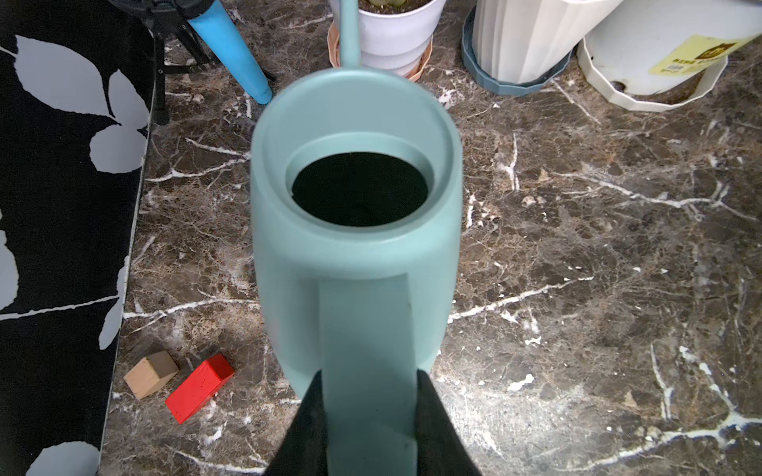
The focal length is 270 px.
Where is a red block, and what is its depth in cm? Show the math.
Pixel: (210, 375)
Edge pixels: (188, 377), (210, 398)
Size in the image = √((210 − 188)² + (398 − 377)²) = 30 px
Real size ≈ 3.1 cm
Depth = focal length × real size ÷ size in the image = 270 × 3.1 ÷ 30 = 27.9 cm
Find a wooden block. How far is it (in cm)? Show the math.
Pixel: (152, 372)
Edge pixels: (141, 359), (161, 387)
Size in the image = √((161 − 141)² + (387 − 359)²) = 34 px
Real size ≈ 3.5 cm
Depth = focal length × real size ÷ size in the image = 270 × 3.5 ÷ 34 = 27.8 cm
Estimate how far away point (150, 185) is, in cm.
34.4
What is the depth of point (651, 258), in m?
0.298
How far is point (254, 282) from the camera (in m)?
0.317
